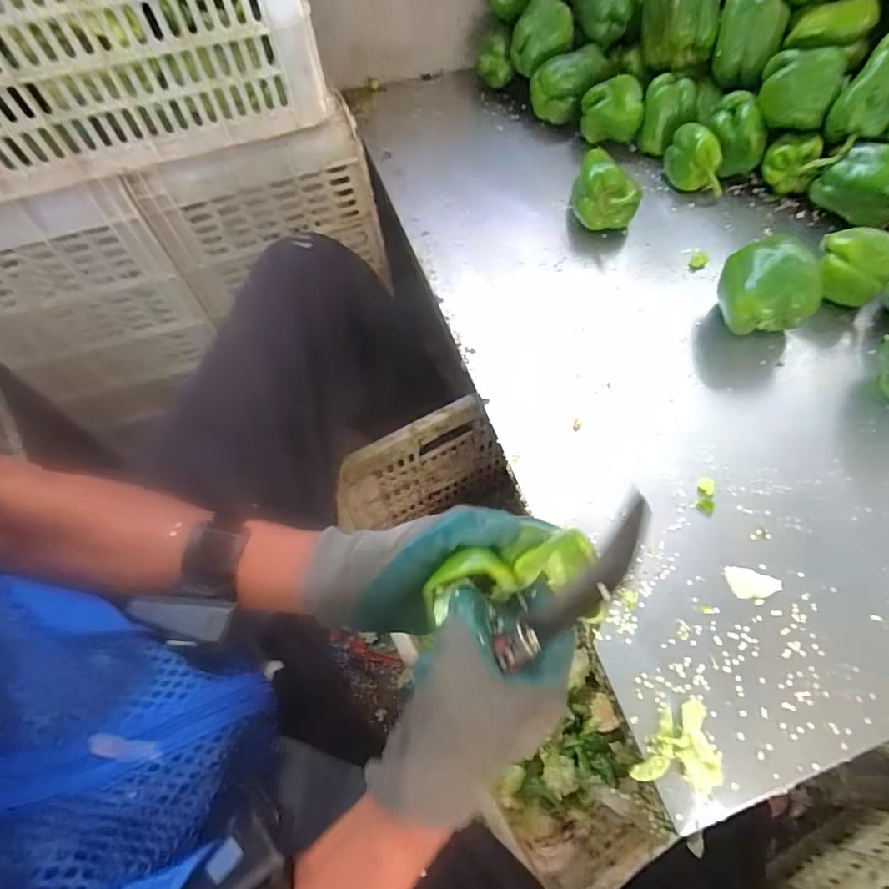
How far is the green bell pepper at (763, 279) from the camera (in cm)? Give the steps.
Endpoints: (717, 286), (823, 286)
True size: about 12.2 cm
Size in pixels = 823 - 717 = 106 px
Focal length: about 490 px
Depth = focal length * true size / size in pixels = 490 * 12.2 / 106 = 56.4 cm
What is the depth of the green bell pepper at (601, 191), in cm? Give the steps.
Endpoints: (603, 150), (603, 235)
True size: about 11.7 cm
Size in pixels = 235 - 150 = 85 px
Depth = focal length * true size / size in pixels = 490 * 11.7 / 85 = 67.4 cm
